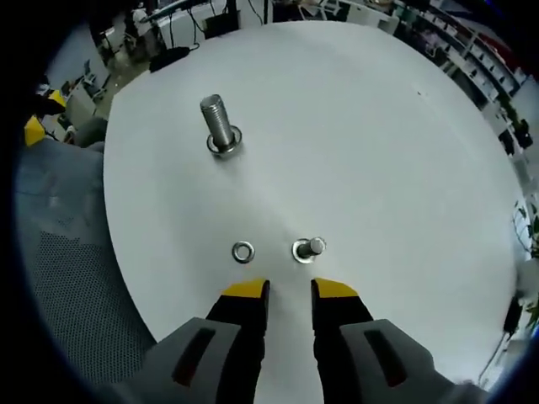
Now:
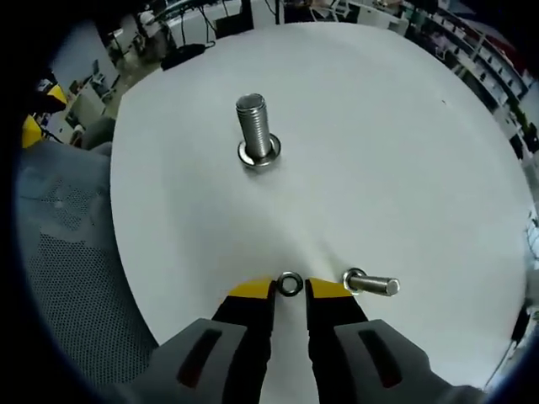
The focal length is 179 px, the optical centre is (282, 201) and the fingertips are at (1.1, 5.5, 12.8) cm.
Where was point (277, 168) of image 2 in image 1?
[240, 155]
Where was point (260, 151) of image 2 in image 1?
[223, 140]
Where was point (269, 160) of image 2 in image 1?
[232, 147]
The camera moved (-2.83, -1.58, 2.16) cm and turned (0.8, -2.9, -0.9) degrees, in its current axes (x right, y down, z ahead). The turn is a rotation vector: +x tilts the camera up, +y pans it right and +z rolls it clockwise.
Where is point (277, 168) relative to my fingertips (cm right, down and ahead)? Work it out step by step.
Same point in image 1: (240, 155)
Lens distortion: small
With the camera's turn undone = (240, 155) rotated by (-0.8, 2.9, 0.9) degrees = (250, 158)
Parallax in x = 250 - 277 = -27 px
Pixels from centre = 250 - 282 = -32 px
Depth = (focal length * move right - pixels from centre * move ahead) / parallax = (179 * (-2.83) - (-32) * 2.16) / (-27) = (-506.57 - (-69.12)) / (-27) = -437.45 / (-27) = 16.2 cm
Right of the camera = (x - centre x) * depth / focal length = (277 - 282) * 16.2 / 179 = -0.5 cm
Down from the camera = (y - centre y) * depth / focal length = (168 - 201) * 16.2 / 179 = -3.0 cm
From the fingertips = (right, down, depth) - fingertips = (-0.5, -3.0, 16.2) - (1.1, 5.5, 12.8) = (-1.6, -8.5, 3.4) cm
Would closing now pinch that exact spot? no
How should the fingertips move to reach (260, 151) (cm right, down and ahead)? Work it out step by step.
Same point in image 1: (223, 140)
Lens distortion: too large to triangulate
Depth by eye ~ 13.3 cm
Right of the camera = (x - centre x) * depth / focal length = (260 - 282) * 13.3 / 179 = -1.6 cm
Down from the camera = (y - centre y) * depth / focal length = (151 - 201) * 13.3 / 179 = -3.7 cm
From the fingertips = (right, down, depth) - fingertips = (-1.6, -3.7, 13.3) - (1.1, 5.5, 12.8) = (-2.7, -9.2, 0.5) cm
Would closing now pinch that exact spot? no
